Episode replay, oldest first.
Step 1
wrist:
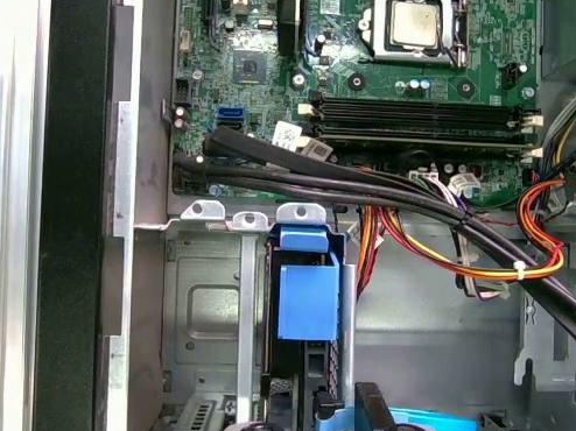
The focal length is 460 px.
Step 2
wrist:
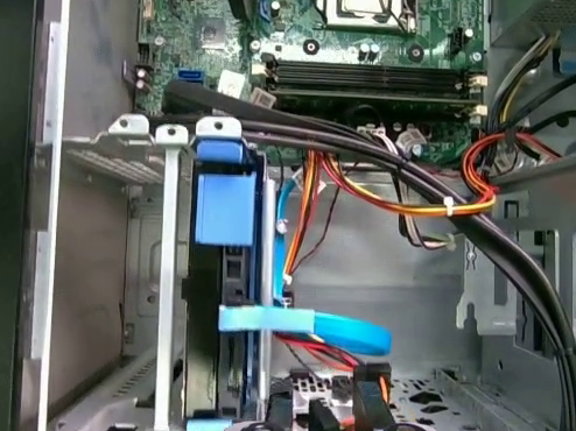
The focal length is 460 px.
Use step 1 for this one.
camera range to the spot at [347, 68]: 309 mm
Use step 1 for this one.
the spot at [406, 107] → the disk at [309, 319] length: 190 mm
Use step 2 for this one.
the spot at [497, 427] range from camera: 226 mm
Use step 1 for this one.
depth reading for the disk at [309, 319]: 161 mm
